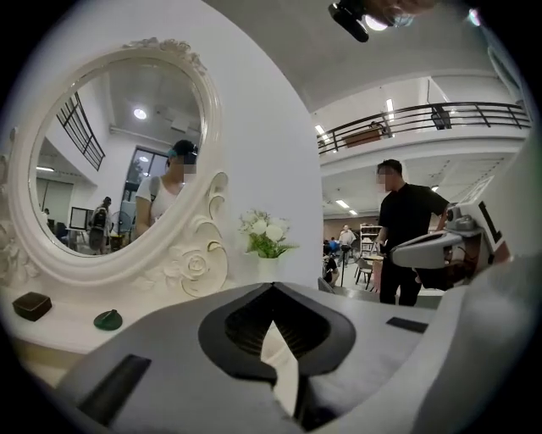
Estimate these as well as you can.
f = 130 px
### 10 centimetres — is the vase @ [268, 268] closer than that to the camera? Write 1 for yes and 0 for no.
0

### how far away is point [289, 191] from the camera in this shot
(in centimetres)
57.8

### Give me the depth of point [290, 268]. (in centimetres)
55.5

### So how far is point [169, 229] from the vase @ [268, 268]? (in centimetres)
25.0

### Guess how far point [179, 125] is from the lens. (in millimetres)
263

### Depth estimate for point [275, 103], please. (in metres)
0.565

